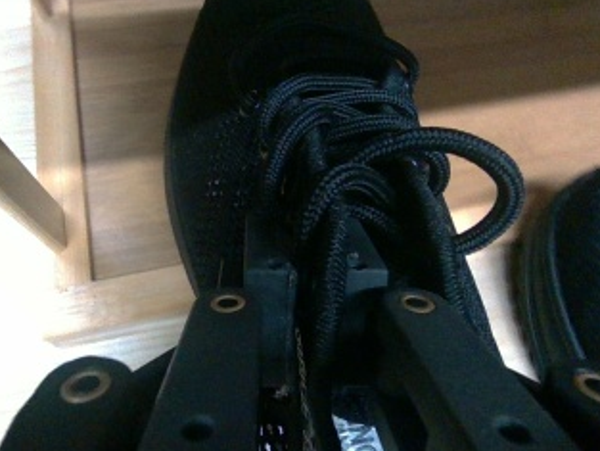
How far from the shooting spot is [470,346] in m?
0.065

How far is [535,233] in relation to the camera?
7.69 inches

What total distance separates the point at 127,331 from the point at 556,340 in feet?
0.586

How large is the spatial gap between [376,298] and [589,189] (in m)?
0.146

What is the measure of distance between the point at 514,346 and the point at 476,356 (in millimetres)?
156

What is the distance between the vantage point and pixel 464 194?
0.220 meters

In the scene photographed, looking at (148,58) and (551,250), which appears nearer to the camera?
(551,250)

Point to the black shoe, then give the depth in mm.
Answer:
(275, 119), 114 mm

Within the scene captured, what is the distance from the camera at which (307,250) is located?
0.292 ft

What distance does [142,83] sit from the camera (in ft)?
0.698

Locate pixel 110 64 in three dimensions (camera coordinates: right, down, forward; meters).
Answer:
(-0.102, -0.087, 0.214)

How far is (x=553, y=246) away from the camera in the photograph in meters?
0.185

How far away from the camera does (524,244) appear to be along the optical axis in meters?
0.202

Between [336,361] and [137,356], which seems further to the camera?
[137,356]

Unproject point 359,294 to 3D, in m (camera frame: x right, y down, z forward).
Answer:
(0.011, 0.013, 0.083)

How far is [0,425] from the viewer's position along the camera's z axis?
149 millimetres

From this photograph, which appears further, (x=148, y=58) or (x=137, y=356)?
(x=148, y=58)

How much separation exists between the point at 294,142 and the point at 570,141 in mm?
211
